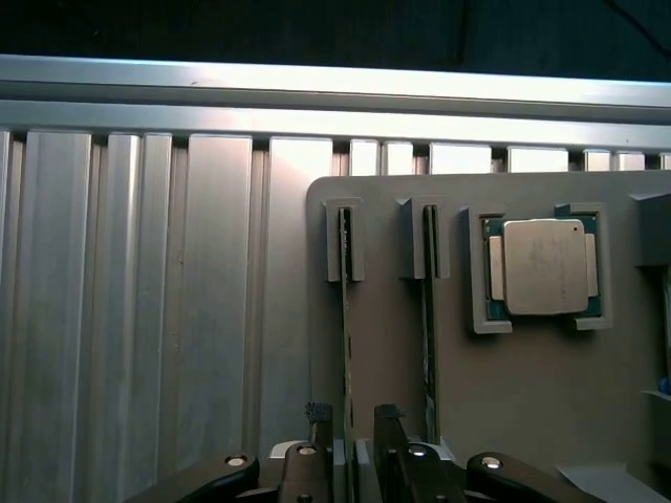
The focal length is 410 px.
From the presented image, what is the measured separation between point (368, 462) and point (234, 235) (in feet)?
0.393

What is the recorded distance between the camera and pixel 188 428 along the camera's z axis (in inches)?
7.75

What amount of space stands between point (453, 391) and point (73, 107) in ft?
0.757

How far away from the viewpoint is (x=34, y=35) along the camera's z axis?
105.0 centimetres

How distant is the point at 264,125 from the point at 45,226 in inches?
4.64

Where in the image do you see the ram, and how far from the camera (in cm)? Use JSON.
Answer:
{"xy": [346, 347], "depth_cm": 17.3}

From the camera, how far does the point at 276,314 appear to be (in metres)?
0.199

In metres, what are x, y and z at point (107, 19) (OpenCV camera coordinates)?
(-0.592, -0.618, 1.063)

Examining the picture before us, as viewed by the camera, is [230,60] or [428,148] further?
[230,60]

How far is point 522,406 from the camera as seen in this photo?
7.65 inches

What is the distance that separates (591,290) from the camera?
185 mm

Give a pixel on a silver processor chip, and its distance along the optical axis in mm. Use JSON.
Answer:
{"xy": [544, 267], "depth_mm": 183}

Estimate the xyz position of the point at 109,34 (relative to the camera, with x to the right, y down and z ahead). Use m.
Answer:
(-0.585, -0.578, 1.060)

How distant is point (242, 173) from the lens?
8.01 inches

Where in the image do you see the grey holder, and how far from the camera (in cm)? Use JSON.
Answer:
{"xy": [524, 389], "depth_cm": 19.5}

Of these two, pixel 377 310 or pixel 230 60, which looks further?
pixel 230 60

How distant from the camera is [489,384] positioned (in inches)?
7.64

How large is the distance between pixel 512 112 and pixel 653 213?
0.082 m

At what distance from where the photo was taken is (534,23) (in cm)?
111.9
